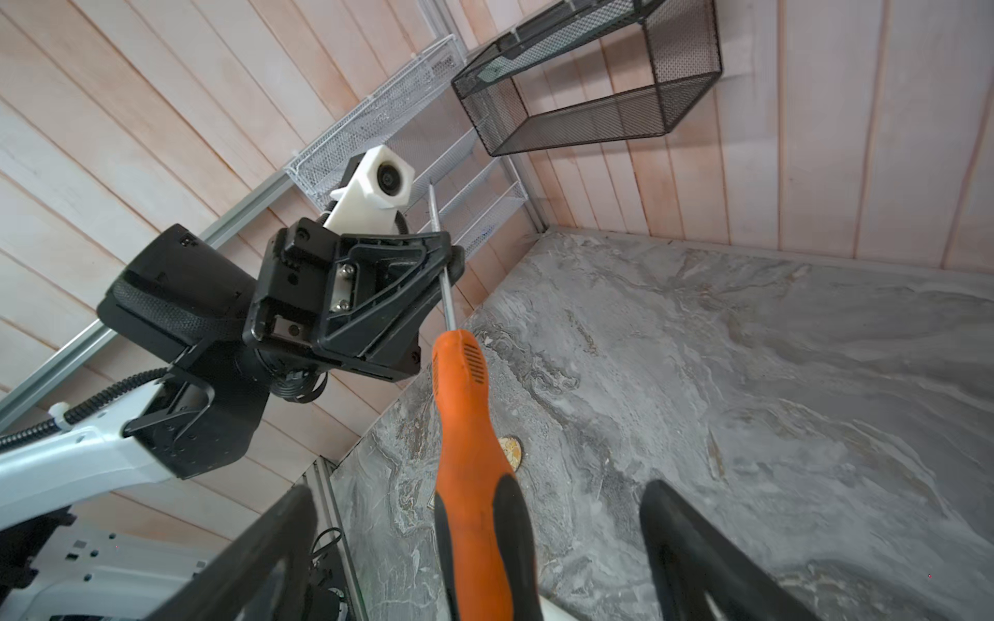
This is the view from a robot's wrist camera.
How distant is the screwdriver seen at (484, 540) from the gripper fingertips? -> Roughly 1.3 cm.
